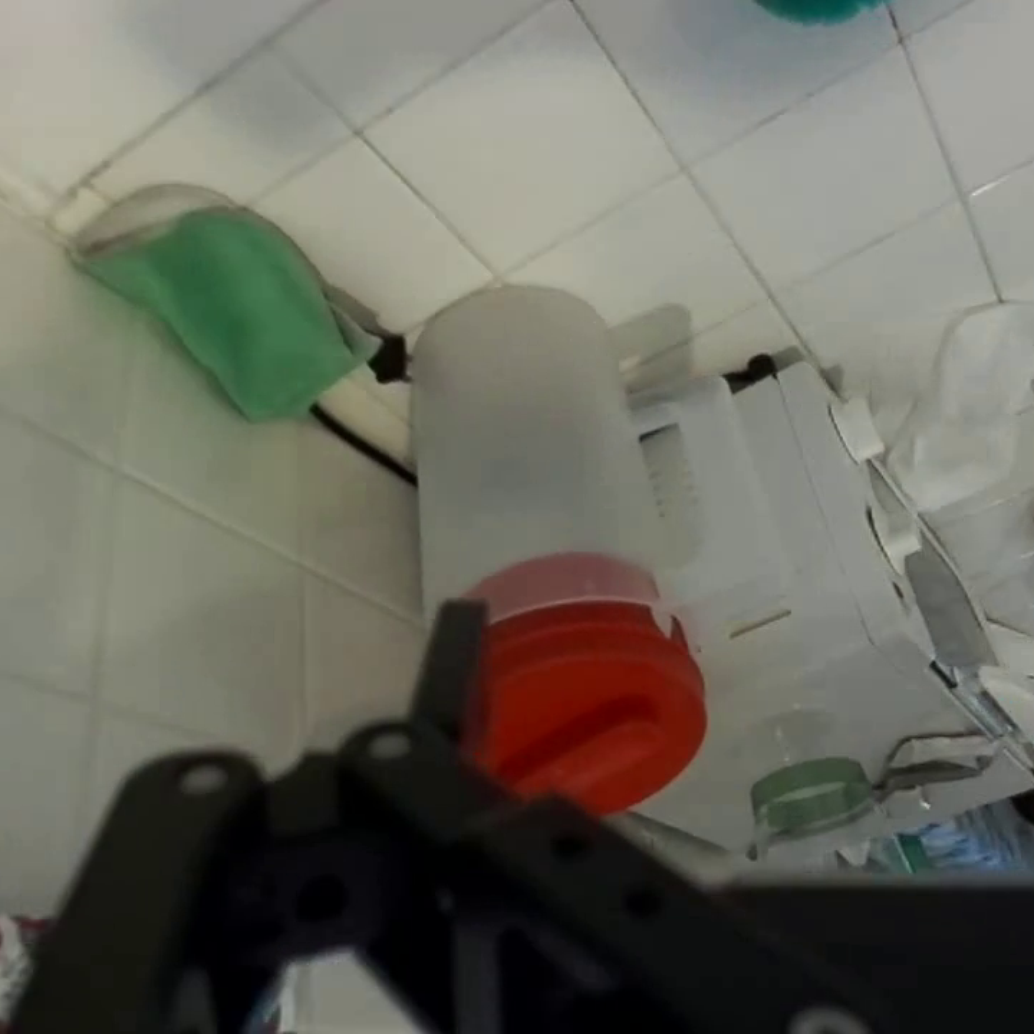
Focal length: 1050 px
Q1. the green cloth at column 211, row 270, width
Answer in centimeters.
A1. 7.3 cm.

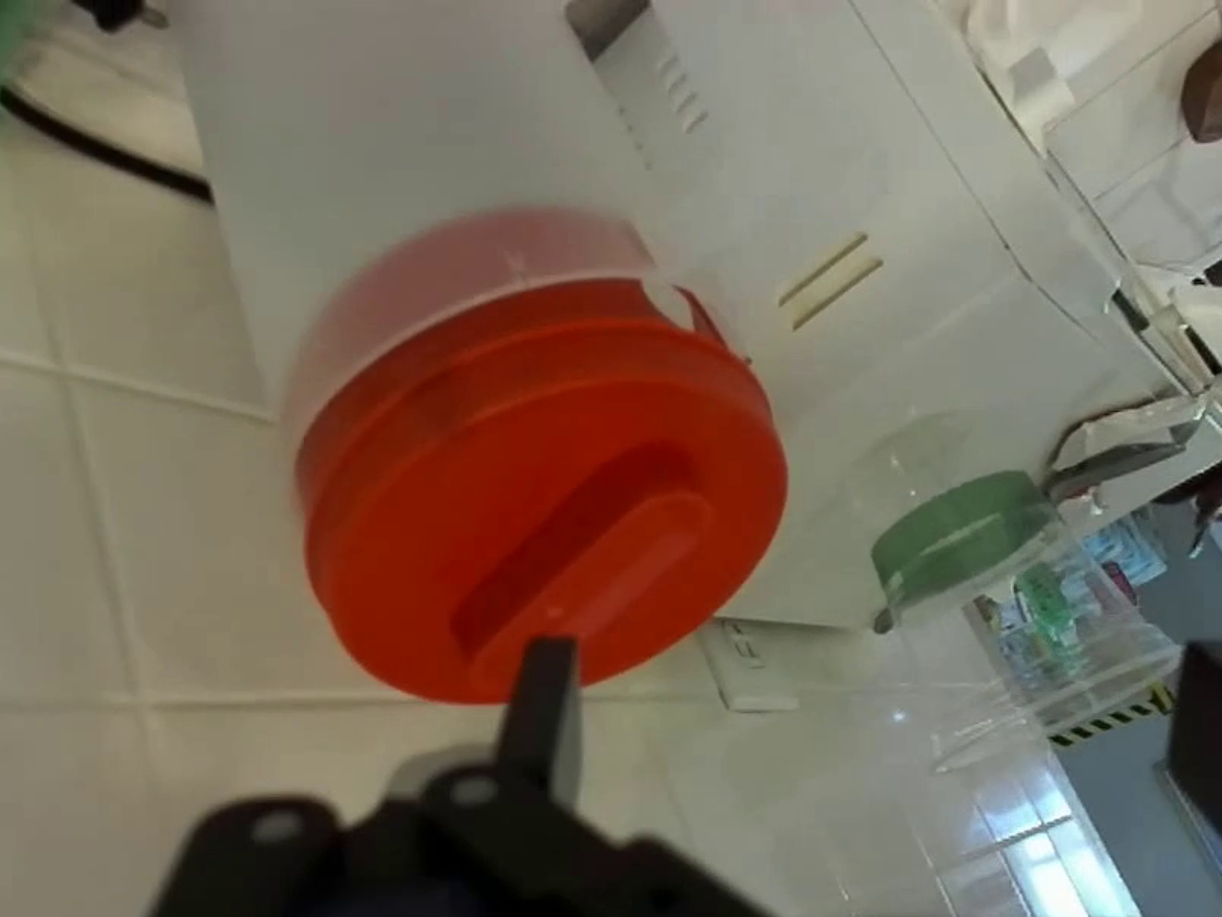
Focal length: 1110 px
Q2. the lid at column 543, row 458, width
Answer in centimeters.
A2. 10.6 cm.

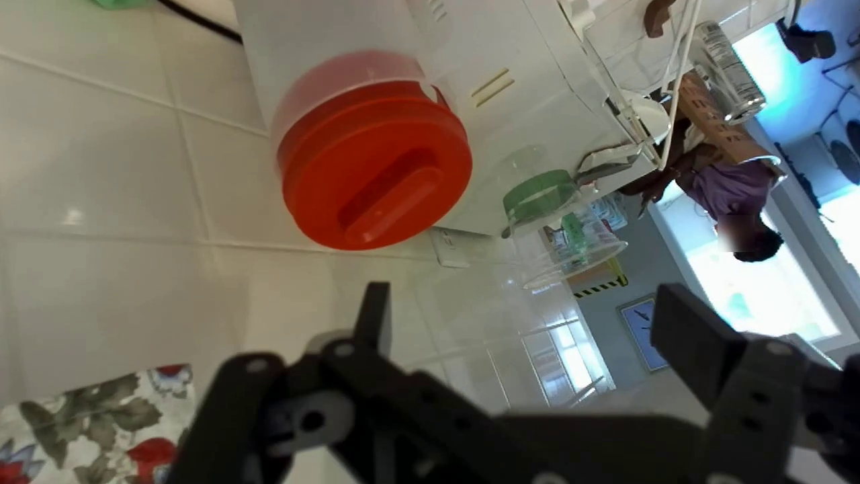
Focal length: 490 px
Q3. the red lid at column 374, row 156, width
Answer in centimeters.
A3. 10.8 cm.

